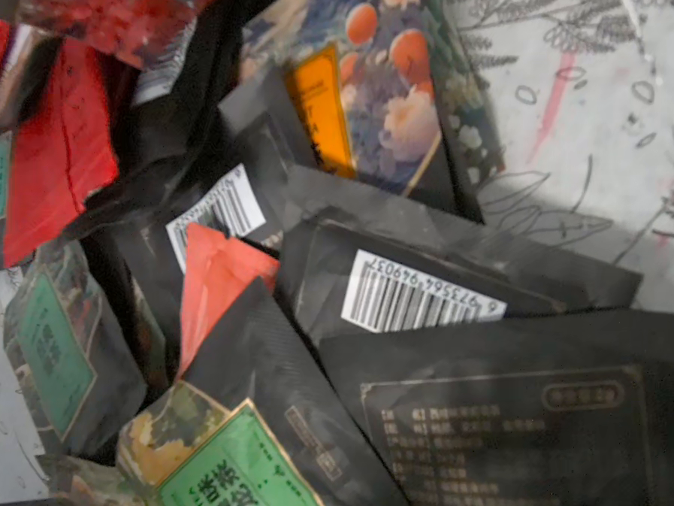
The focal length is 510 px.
**Please tell me the depth of the spot at pixel [330, 465] as seen from the camera. Measure in millimeters. Tell me briefly.**
124 mm or so.

**Straight-line distance, the spot at pixel [473, 432] to the spot at pixel [500, 324]? Measure in millimeters. Answer in a sentence.**
It's about 23 mm.

**Estimate the camera's range to the spot at pixel [651, 94]. Measure in millimeters. Answer in a sentence.**
It's 108 mm away.

**how far away is the spot at pixel [368, 246] from the camera in this shot
Measure in millimeters. Answer in a sentence.**
The camera is 120 mm from the spot at pixel [368, 246].

**Is it the case that the spot at pixel [500, 324] lies farther from the camera than the spot at pixel [232, 88]? (yes/no)**
no

**Measure the spot at pixel [651, 94] to the spot at pixel [232, 88], straight line. Measure in millimeters. Tell me briefly.**
Roughly 105 mm in a straight line.

